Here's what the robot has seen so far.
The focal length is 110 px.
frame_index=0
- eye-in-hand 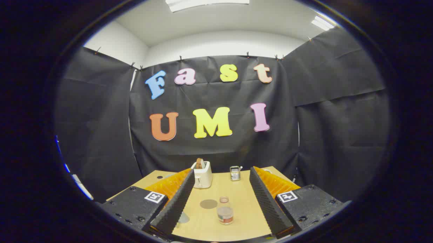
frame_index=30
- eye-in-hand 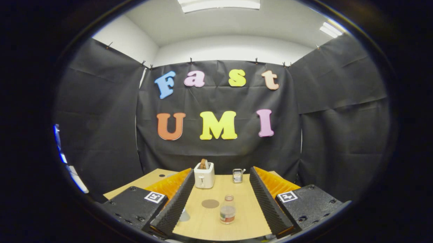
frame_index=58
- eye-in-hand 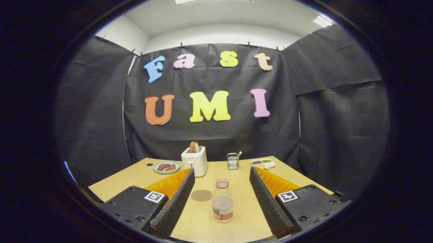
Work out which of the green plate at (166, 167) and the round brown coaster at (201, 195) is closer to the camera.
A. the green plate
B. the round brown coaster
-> B. the round brown coaster
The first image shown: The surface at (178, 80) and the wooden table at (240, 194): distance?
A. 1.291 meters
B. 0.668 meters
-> A. 1.291 meters
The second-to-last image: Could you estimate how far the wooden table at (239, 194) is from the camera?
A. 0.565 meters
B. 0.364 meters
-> A. 0.565 meters
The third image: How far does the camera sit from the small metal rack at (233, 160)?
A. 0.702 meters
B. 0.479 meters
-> A. 0.702 meters
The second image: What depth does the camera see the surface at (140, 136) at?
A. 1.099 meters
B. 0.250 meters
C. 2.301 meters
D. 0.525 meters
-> A. 1.099 meters
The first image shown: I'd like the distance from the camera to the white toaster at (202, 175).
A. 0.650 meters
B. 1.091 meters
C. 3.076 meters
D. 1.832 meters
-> A. 0.650 meters
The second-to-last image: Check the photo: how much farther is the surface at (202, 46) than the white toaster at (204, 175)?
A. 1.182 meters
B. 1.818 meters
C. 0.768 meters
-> C. 0.768 meters
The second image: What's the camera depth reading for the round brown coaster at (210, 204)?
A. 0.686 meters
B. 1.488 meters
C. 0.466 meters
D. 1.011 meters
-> C. 0.466 meters
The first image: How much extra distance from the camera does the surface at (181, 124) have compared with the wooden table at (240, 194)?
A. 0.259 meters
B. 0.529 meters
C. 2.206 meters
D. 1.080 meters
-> B. 0.529 meters
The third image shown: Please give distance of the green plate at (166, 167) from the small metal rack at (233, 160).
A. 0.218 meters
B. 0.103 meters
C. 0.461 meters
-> C. 0.461 meters
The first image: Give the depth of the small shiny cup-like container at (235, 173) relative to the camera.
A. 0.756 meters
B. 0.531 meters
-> A. 0.756 meters
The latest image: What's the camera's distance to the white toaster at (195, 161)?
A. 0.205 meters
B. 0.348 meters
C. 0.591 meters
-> C. 0.591 meters
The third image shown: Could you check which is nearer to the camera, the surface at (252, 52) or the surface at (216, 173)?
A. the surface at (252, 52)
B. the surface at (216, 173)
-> B. the surface at (216, 173)
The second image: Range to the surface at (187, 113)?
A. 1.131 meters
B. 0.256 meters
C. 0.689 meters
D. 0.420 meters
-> A. 1.131 meters
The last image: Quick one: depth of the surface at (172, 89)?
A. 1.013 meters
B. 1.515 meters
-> A. 1.013 meters
